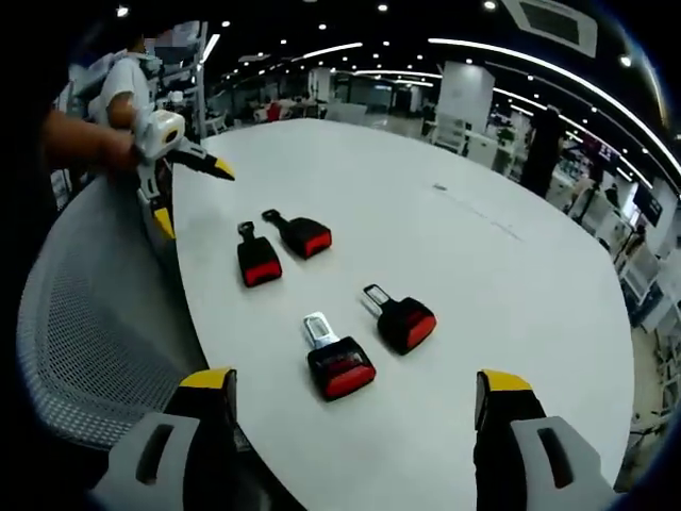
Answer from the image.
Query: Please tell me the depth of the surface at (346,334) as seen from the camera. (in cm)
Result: 23.9 centimetres.
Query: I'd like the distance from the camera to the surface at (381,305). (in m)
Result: 0.253 metres.
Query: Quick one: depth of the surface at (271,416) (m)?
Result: 0.164 metres.
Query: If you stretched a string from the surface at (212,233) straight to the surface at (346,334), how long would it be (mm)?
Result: 294 millimetres.
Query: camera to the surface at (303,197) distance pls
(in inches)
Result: 18.1 inches.
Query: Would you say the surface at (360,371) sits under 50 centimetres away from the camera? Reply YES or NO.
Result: YES.
